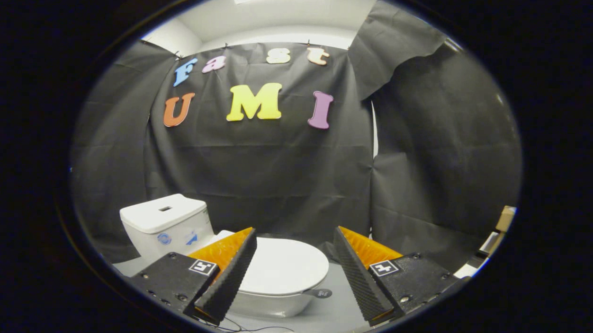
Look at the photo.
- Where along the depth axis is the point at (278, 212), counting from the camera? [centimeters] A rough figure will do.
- It's roughly 106 centimeters from the lens.
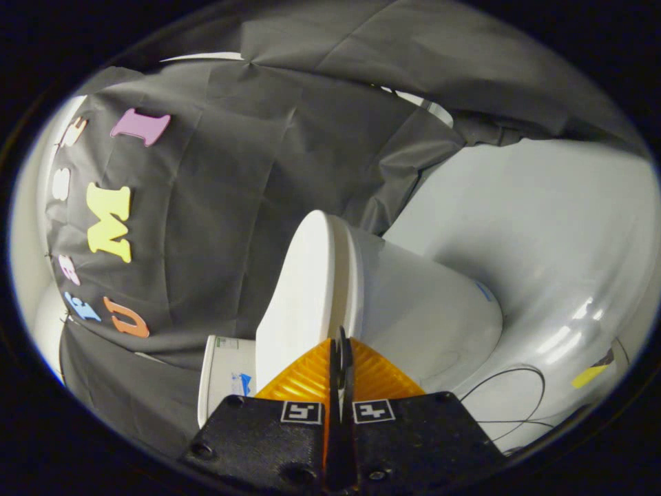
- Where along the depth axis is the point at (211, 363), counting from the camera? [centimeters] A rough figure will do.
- It's roughly 44 centimeters from the lens.
